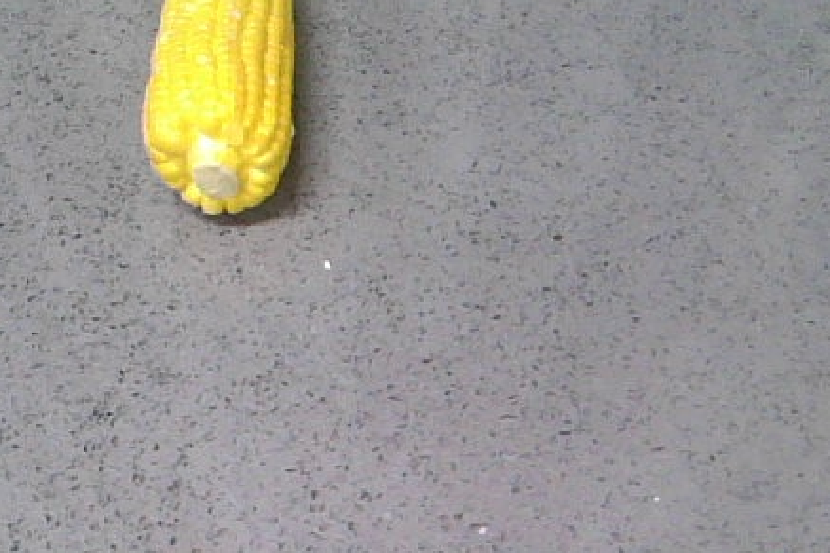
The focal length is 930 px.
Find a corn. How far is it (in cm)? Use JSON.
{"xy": [219, 92], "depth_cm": 30.7}
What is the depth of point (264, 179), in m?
0.32
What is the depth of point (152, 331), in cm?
31.1
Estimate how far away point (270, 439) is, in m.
0.29
